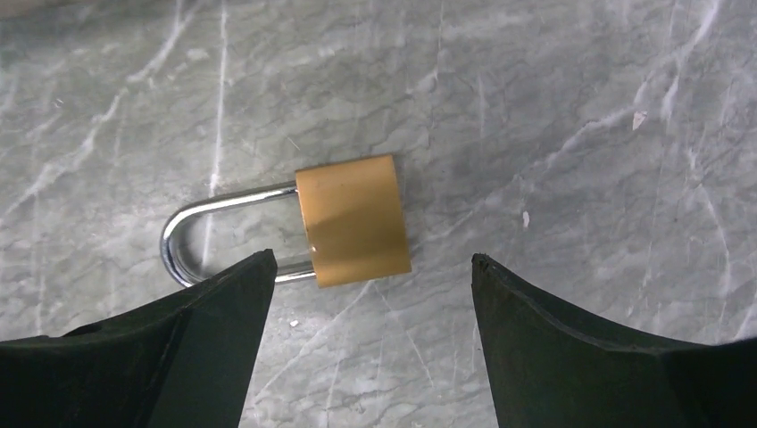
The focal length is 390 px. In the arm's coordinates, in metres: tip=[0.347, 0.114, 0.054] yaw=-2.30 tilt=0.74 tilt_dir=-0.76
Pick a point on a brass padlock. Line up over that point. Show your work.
Brass padlock: at (352, 220)
Going straight down, the gripper lands at: (372, 244)
Error right in the image ≈ -0.009 m
Error up in the image ≈ 0.011 m
Image right, in the arm's axes = (cos(yaw), sin(yaw)) = (cos(-2.30), sin(-2.30)) = (-0.666, -0.746)
Image up, in the arm's axes = (-sin(yaw), cos(yaw)) = (0.746, -0.666)
Move = error right × image right + error up × image up = -0.009 × (-0.666, -0.746) + 0.011 × (0.746, -0.666) = (0.014, -0.001) m
Goal = tip + move = (0.347, 0.114) + (0.014, -0.001) = (0.361, 0.113) m
Distance to move = √(0.014² + (-0.001)²) = 0.014 m
Lined up before moving (within 0.02 m)? 0.014 < 0.02, so yes
